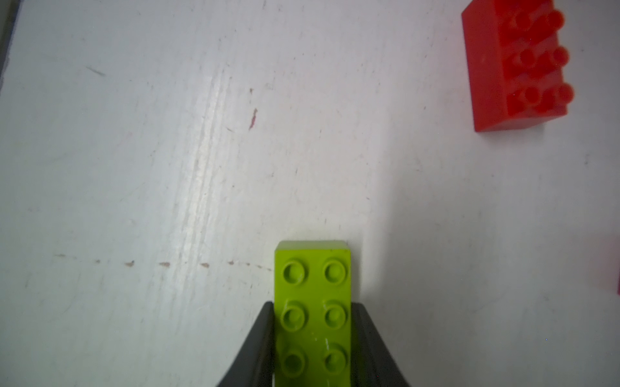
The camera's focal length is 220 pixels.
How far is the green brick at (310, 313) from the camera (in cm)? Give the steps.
Physical span: about 2.9 cm
Endpoints: (274, 313), (350, 313)
Apparent span = 350 - 274 = 76 px
Depth = focal length * physical span / apparent span = 220 * 2.9 / 76 = 8.4 cm
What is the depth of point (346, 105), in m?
0.116
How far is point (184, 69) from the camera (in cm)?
10.9
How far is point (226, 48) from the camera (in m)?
0.112
